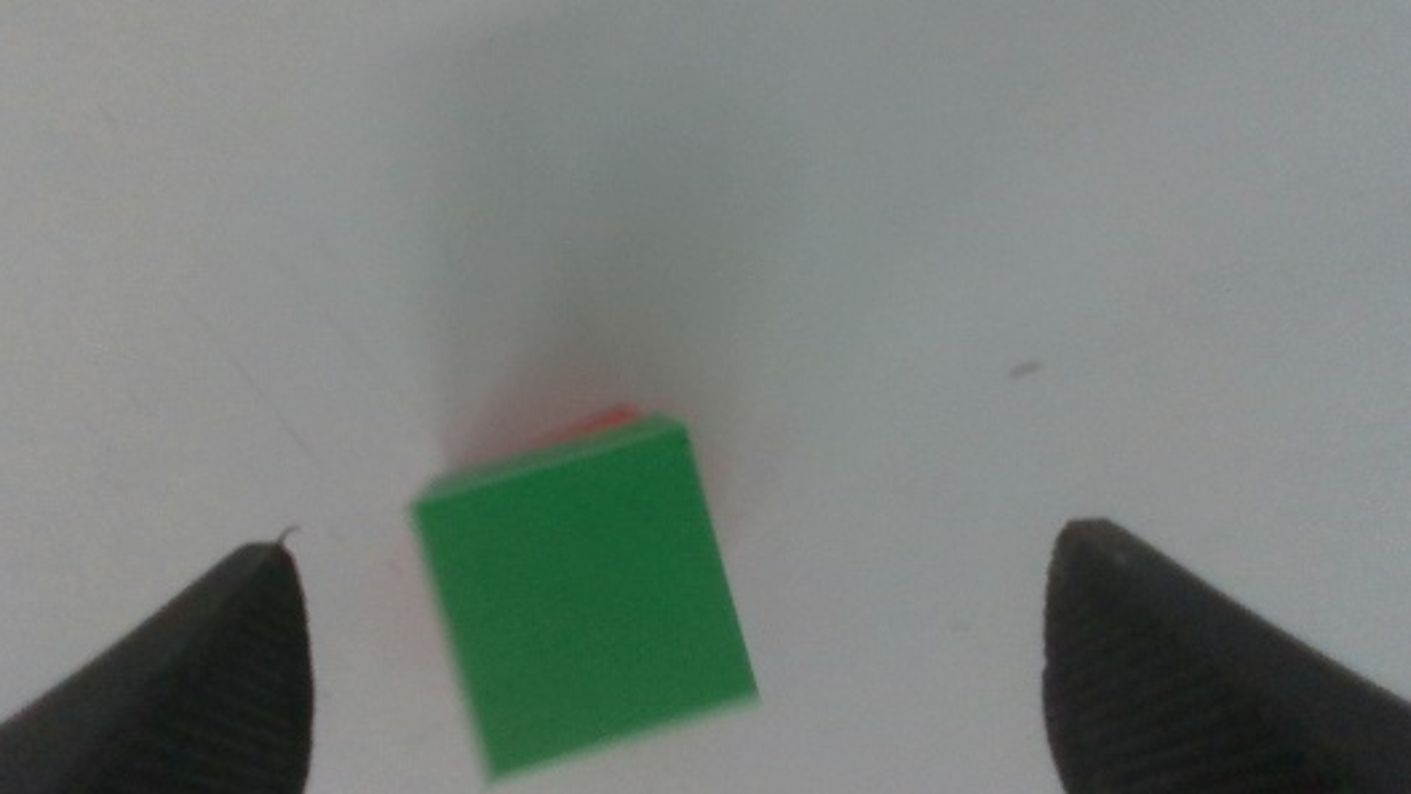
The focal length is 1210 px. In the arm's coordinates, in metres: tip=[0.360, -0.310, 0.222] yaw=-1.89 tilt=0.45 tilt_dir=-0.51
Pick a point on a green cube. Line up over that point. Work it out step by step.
Green cube: at (583, 594)
Where the gripper would land: (626, 518)
Error right in the picture ≈ -0.007 m
Error up in the picture ≈ -0.013 m
Picture right, in the arm's axes = (cos(yaw), sin(yaw)) = (cos(-1.89), sin(-1.89)) = (-0.314, -0.949)
Picture up, in the arm's axes = (-sin(yaw), cos(yaw)) = (0.949, -0.314)
Move = error right × picture right + error up × picture up = -0.007 × (-0.314, -0.949) + (-0.013) × (0.949, -0.314) = (-0.010, 0.011) m
Target = tip + move = (0.360, -0.310) + (-0.010, 0.011) = (0.350, -0.299) m
Distance to move = √((-0.010)² + 0.011²) = 0.015 m
Lined up already (within 0.02 m)? 0.015 < 0.02, so yes
